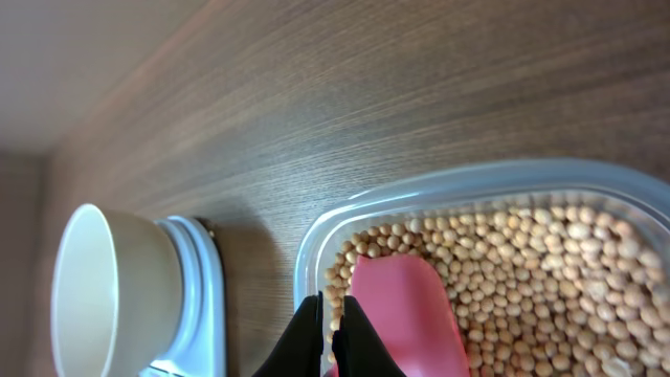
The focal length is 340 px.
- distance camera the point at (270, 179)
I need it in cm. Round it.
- 31 centimetres
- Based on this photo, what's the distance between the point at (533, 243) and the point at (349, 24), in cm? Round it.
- 21 centimetres
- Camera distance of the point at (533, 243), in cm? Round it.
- 15 centimetres
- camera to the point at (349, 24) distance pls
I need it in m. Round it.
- 0.27 metres
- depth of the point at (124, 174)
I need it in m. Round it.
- 0.53 metres
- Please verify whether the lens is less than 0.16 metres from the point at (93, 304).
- No
